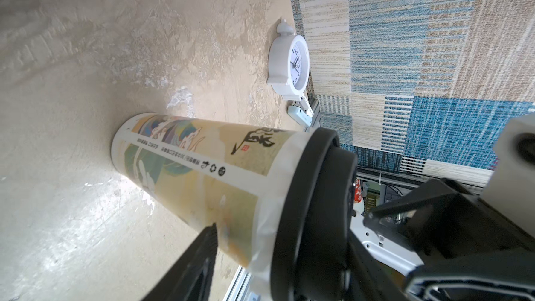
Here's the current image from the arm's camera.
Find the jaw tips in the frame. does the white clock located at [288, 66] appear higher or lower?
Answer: Higher.
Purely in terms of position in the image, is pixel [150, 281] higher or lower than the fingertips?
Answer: Lower.
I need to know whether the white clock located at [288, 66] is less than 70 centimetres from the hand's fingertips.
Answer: Yes.
